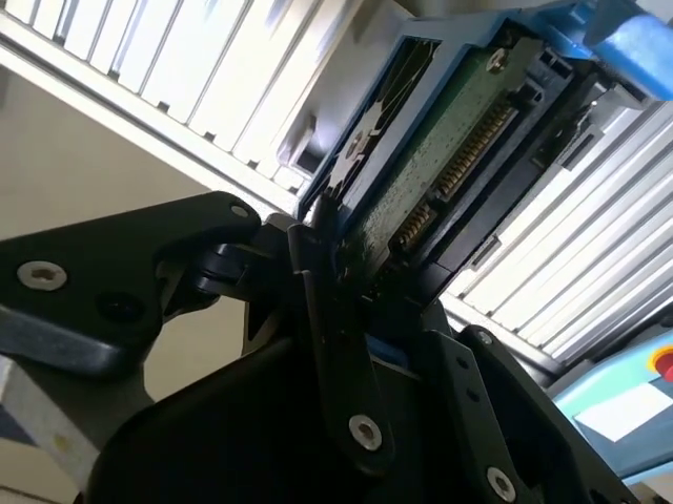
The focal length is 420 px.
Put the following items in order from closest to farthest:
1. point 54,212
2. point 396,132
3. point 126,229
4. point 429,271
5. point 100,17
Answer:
point 126,229 → point 429,271 → point 396,132 → point 100,17 → point 54,212

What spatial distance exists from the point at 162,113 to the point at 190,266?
0.903 feet

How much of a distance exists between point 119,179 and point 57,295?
0.34 m

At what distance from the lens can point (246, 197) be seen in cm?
36.4

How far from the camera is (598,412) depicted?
0.45 meters

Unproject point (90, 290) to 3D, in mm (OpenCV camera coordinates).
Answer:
(-41, 7, 69)

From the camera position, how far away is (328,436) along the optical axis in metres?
0.06

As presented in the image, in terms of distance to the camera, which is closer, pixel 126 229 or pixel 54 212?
pixel 126 229

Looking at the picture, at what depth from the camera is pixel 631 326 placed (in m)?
0.43

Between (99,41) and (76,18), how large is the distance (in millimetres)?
19

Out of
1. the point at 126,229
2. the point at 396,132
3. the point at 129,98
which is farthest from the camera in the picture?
the point at 129,98

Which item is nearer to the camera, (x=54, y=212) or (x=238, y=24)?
(x=238, y=24)

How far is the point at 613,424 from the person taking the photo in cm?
45.5

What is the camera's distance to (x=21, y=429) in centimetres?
6.5

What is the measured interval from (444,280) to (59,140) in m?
0.36

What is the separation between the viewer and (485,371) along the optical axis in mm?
109

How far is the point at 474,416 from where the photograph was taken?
0.266ft

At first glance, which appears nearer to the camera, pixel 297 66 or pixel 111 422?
pixel 111 422

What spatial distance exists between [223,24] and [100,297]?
287 mm

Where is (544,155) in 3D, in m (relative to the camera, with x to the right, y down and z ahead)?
(0.048, -0.021, 0.094)

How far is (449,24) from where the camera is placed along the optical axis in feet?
0.44

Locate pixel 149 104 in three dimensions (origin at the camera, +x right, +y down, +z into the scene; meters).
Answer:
(-0.146, -0.115, 0.327)

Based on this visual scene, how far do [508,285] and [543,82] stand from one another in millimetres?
350
